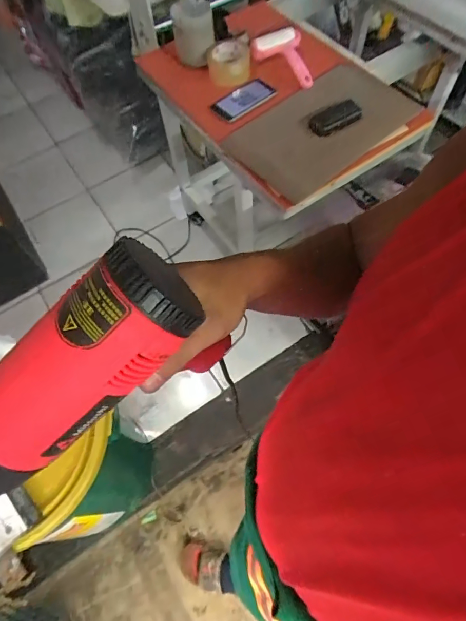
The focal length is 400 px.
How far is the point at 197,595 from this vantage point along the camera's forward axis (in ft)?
4.070

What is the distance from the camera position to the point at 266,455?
1.430 feet

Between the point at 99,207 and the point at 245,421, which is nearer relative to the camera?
the point at 245,421

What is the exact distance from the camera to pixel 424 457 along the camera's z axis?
8.78 inches

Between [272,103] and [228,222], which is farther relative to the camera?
[228,222]

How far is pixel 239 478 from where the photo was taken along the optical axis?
1387 millimetres

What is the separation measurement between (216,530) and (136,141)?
1887mm

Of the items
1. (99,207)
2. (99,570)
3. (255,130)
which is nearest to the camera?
(255,130)

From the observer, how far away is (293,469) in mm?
357

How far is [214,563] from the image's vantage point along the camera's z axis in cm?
121.1

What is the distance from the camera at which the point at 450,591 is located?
0.194 meters

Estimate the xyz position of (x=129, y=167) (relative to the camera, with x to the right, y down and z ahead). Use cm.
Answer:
(-52.7, -72.7, 200.8)

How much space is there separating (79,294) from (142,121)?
2.088m

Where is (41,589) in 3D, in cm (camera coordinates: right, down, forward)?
(-56.6, 82.5, 117.2)

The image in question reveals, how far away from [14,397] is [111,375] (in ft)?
0.177

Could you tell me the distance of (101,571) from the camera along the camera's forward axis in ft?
4.151

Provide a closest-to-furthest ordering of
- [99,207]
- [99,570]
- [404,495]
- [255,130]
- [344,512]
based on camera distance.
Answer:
1. [404,495]
2. [344,512]
3. [255,130]
4. [99,570]
5. [99,207]

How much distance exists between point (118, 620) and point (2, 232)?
4.334ft

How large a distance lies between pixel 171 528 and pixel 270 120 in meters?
1.268

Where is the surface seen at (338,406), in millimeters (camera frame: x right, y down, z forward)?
(85, 77, 318)

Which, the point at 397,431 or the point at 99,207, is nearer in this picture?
the point at 397,431

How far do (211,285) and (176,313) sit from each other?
0.258 feet

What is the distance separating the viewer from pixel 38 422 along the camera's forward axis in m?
0.226
